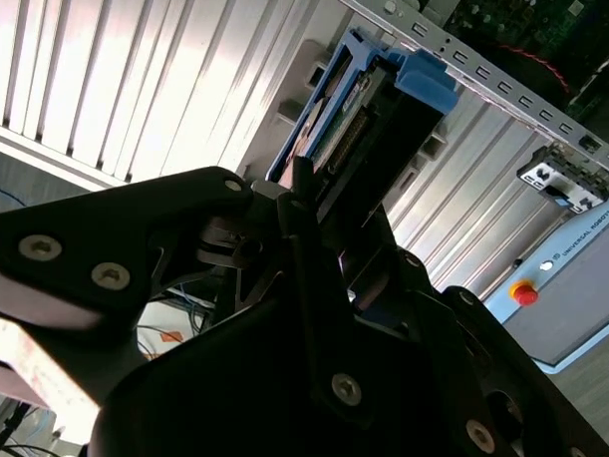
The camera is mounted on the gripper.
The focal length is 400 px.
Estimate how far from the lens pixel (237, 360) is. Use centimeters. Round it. 7cm
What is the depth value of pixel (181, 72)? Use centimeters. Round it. 46cm
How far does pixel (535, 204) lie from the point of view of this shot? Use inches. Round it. 21in
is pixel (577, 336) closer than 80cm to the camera Yep
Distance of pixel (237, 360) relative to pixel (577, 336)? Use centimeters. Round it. 75cm
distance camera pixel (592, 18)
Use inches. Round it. 16in
